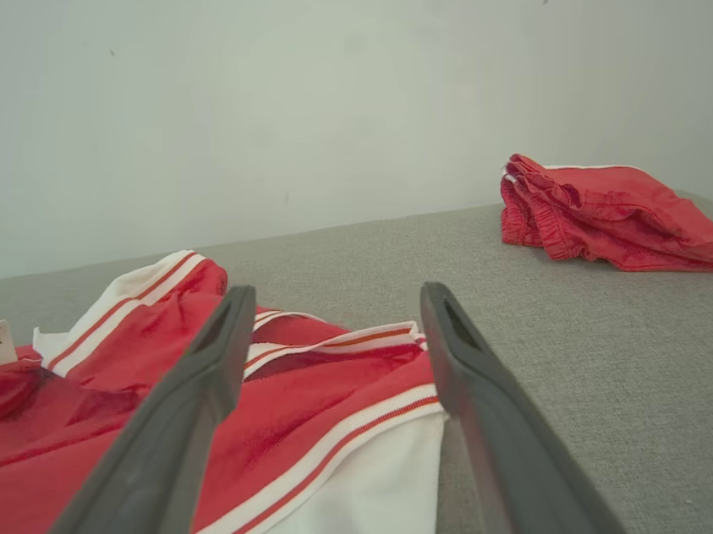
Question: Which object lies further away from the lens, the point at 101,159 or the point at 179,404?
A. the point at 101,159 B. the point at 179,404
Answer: A. the point at 101,159

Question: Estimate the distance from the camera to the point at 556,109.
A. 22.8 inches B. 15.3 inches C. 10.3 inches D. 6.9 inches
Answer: A. 22.8 inches

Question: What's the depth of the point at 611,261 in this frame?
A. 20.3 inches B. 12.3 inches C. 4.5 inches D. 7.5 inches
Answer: B. 12.3 inches

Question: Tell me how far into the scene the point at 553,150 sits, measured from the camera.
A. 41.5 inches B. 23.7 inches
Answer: B. 23.7 inches

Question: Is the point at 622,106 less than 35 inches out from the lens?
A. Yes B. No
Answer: A. Yes

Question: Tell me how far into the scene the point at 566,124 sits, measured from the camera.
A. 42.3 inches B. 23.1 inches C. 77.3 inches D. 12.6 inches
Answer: B. 23.1 inches

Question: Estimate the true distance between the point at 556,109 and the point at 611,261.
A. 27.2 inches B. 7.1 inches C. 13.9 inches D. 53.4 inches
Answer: C. 13.9 inches

